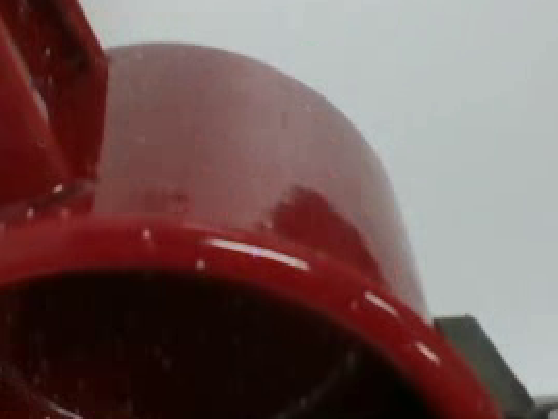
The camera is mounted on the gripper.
> If I'm looking through this camera, how far away is point <324, 187>? Report lengths in centimetres. Just the number.
15.3
> Camera-to-point <548, 115> range? Report lengths in centimetres. Just the number.
42.6
> Tell me the distance between point <150, 399> and point <54, 245>. Report lengths in centimetres. Just the number.
9.4
> Depth to point <449, 61>, please. Report lengths in centimetres. Just the number.
43.2
> what is distance between point <220, 374> and point <449, 61>
Report lengths in centimetres. Just the number.
24.4
> What is the Euclidean distance between point <324, 187> and point <515, 15>? Report lengths in centimetres. Just the number.
30.1
